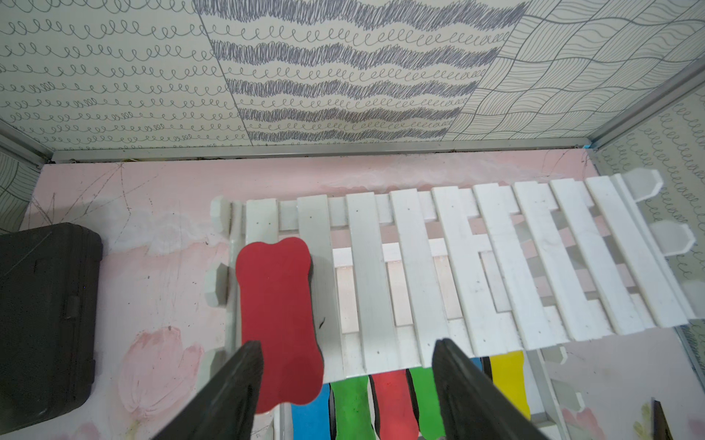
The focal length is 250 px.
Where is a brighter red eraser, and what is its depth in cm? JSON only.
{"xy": [273, 268], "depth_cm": 12.4}
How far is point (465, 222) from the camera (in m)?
0.165
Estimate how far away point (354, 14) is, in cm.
30.8
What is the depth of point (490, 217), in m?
0.168
